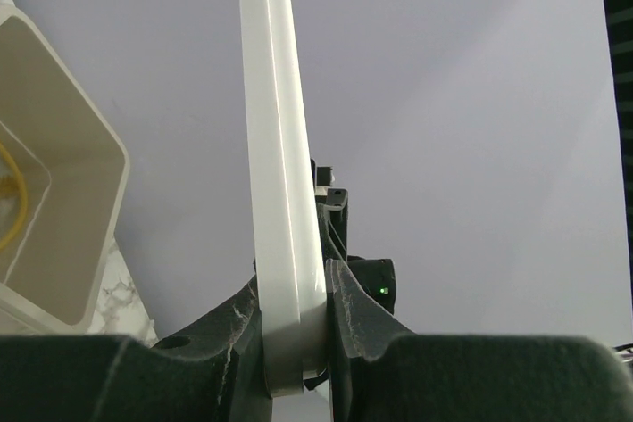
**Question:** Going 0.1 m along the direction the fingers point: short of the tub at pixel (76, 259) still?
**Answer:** yes

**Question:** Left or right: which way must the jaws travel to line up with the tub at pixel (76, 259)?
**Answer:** For the tub at pixel (76, 259), it's left.

